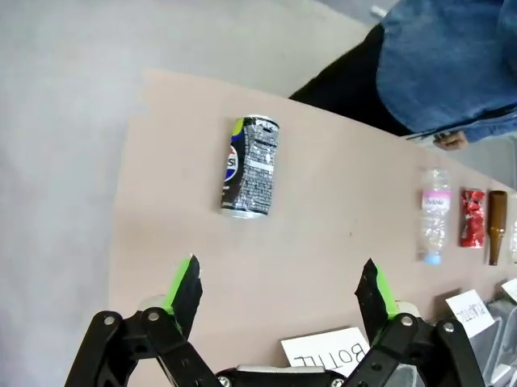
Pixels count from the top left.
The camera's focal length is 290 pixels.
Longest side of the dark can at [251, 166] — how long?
Approximately 11.2 centimetres.
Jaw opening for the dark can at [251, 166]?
I'd estimate 5.3 centimetres.
